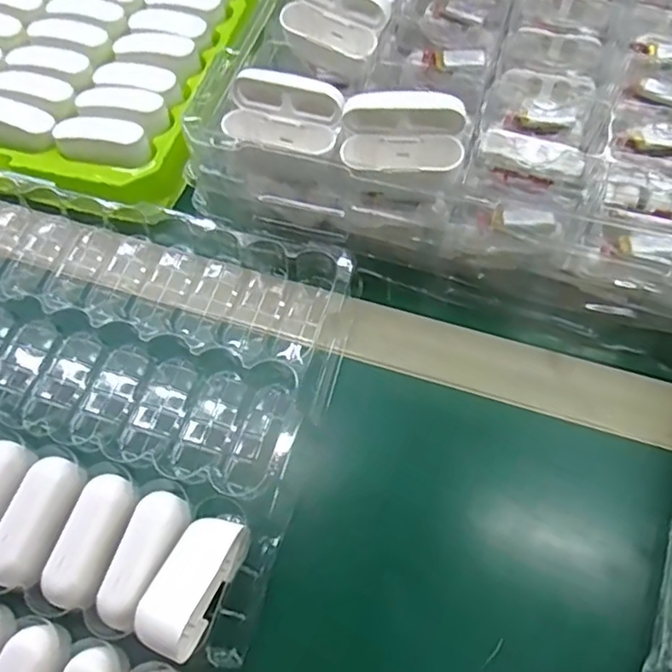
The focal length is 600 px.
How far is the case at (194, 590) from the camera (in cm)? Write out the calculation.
Edges: (224, 520), (153, 651)
Real span ≈ 6.9 cm
Span in the image = sqrt((224 - 153)^2 + (651 - 520)^2) = 149 px
Distance = focal length * real span / span in the image = 600 * 6.9 / 149 = 27.8 cm
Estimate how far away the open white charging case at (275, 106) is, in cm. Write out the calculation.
Edges: (230, 95), (340, 119)
Real span ≈ 6.4 cm
Span in the image = sqrt((340 - 230)^2 + (119 - 95)^2) = 113 px
Distance = focal length * real span / span in the image = 600 * 6.4 / 113 = 34.0 cm
